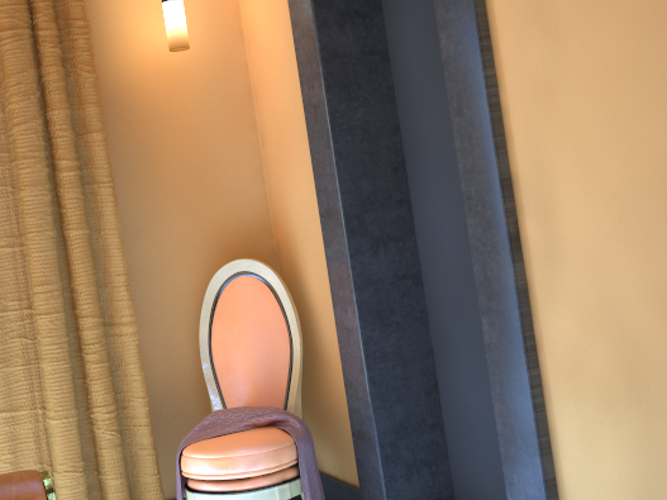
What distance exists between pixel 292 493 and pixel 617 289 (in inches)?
69.4

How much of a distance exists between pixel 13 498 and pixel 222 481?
33.2 inches

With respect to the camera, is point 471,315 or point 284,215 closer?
point 471,315

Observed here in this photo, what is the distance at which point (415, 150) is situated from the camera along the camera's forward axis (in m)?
4.18

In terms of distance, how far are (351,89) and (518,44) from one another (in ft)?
3.92

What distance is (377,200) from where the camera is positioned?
13.8 ft

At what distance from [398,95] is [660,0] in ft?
5.75

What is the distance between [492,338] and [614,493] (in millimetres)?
569

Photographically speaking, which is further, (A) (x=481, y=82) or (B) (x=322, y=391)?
(B) (x=322, y=391)

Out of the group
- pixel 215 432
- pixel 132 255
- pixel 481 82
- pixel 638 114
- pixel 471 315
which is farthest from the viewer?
pixel 132 255

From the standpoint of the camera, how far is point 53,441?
431 centimetres

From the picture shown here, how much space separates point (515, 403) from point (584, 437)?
0.85 feet

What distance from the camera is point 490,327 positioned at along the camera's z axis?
334 centimetres

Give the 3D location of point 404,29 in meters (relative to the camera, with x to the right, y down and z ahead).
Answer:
(0.26, -0.81, 4.11)

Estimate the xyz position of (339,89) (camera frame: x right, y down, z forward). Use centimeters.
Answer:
(2, -60, 415)

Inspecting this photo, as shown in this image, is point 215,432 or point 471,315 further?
point 215,432

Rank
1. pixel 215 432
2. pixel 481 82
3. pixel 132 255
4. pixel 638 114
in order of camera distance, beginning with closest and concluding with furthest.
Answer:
pixel 638 114
pixel 481 82
pixel 215 432
pixel 132 255

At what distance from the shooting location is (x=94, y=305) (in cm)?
435

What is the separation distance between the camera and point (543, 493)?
3229mm

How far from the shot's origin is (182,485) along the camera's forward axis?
4.44 metres

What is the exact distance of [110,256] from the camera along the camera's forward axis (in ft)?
14.5

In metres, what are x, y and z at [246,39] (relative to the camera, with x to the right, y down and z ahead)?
(-0.38, -0.92, 4.86)

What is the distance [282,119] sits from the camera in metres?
4.63
